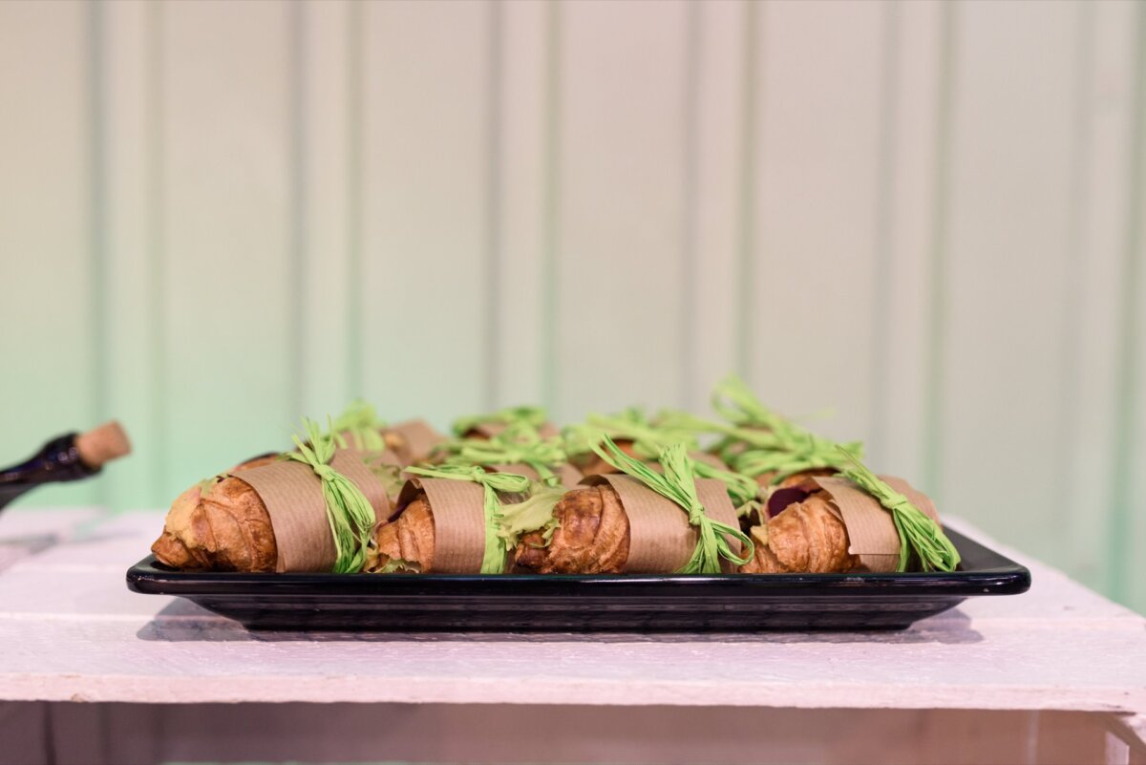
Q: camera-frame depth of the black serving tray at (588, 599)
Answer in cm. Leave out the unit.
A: 60.6
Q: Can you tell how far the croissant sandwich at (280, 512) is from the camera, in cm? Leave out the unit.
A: 61.3
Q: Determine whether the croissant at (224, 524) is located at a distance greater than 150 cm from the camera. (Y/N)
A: N
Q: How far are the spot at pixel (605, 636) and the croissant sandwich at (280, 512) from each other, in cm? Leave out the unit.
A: 14.2
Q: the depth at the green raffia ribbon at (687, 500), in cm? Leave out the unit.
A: 63.1
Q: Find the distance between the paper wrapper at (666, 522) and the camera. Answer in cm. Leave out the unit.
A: 62.2
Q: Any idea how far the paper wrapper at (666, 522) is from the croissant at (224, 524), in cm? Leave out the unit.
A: 17.6
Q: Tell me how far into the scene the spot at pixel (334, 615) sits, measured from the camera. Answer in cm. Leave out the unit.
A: 61.9
